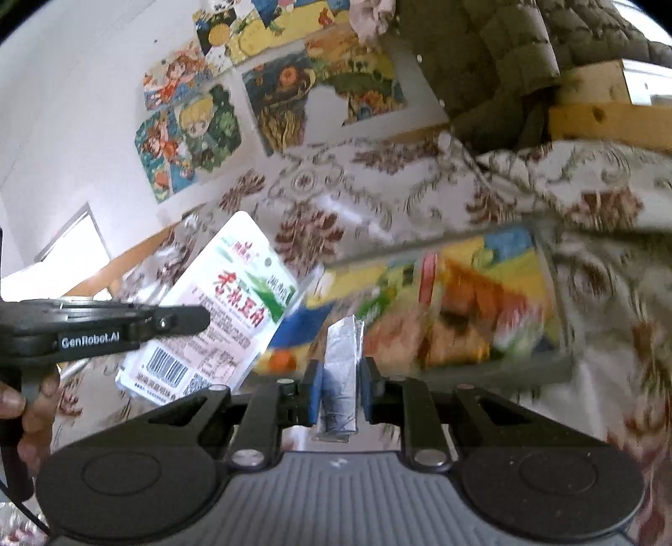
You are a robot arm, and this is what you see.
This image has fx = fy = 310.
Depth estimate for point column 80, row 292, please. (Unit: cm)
about 57.2 cm
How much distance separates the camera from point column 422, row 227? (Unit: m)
about 0.521 m
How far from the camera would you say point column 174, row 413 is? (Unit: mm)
about 70 mm
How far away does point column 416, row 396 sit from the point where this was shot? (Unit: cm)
about 8.4 cm
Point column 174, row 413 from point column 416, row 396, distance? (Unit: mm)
about 67 mm
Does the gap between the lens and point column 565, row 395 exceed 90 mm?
yes
